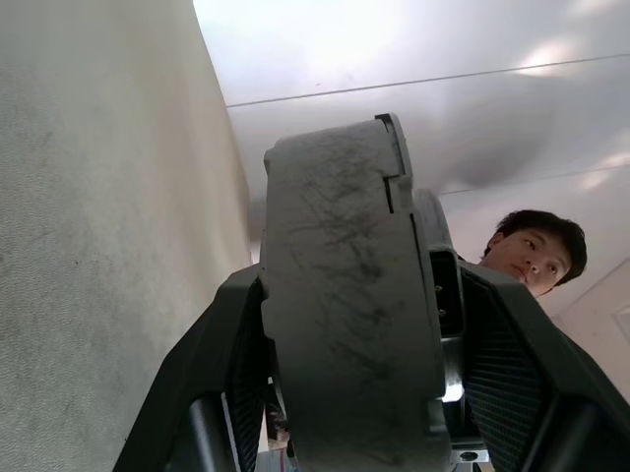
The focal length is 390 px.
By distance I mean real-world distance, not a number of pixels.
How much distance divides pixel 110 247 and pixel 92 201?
28mm

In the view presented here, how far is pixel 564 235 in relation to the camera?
2.781ft

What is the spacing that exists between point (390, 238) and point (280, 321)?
2.6 centimetres

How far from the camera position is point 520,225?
34.55 inches

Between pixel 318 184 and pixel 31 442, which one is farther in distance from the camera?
pixel 31 442

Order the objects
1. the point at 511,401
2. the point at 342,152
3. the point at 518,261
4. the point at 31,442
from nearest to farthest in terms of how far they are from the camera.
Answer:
the point at 511,401 → the point at 342,152 → the point at 31,442 → the point at 518,261

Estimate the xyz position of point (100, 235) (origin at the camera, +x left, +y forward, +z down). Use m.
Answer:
(0.112, 0.203, -0.003)

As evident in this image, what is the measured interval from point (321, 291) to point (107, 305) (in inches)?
6.54

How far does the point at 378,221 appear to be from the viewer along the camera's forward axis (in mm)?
77

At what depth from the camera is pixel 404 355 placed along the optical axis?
0.223 ft

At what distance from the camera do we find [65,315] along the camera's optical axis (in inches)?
6.32

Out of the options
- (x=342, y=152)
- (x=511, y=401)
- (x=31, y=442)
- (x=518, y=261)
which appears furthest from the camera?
(x=518, y=261)

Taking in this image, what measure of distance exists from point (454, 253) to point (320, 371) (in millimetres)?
39

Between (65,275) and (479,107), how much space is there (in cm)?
90.4

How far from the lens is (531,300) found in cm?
7.3

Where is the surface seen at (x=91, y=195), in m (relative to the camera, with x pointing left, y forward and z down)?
(0.115, 0.200, -0.024)

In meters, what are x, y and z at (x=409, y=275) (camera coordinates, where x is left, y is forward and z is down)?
(-0.018, 0.071, 0.007)

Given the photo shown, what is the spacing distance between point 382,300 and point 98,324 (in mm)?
166

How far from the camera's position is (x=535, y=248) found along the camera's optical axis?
0.849m

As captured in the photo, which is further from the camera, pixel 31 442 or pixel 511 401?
pixel 31 442

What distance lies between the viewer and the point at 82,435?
157mm

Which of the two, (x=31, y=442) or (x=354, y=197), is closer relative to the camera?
(x=354, y=197)

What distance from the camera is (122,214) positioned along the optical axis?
0.237 m
